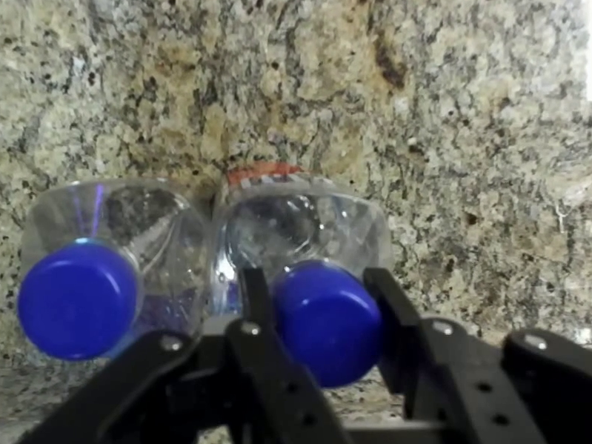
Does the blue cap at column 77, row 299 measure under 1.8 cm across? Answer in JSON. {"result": false}
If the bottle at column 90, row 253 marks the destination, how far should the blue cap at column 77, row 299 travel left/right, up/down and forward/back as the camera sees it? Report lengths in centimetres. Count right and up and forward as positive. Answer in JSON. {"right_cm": 0.3, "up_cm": 1.2, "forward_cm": 0.3}
